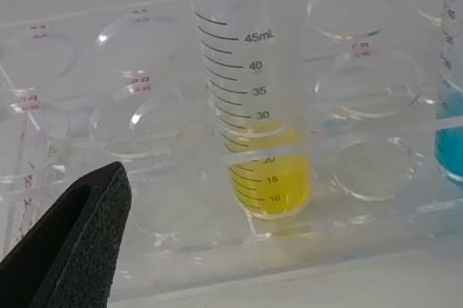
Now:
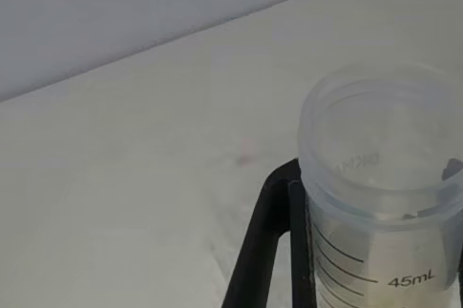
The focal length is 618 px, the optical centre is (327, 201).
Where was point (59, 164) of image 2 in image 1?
out of view
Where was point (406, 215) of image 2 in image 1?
moved
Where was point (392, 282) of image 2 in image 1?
moved
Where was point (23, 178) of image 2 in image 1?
out of view
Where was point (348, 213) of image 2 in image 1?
moved
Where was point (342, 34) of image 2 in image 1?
out of view
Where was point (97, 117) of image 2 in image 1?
out of view
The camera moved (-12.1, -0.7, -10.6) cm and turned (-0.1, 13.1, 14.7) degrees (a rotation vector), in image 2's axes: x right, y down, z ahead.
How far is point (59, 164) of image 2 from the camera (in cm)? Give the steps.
In image 1: out of view, so can't triangulate
Depth by eye ≈ 38.3 cm
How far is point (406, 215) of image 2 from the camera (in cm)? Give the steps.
In image 1: it moved, so can't triangulate
Depth by eye ≈ 10.0 cm
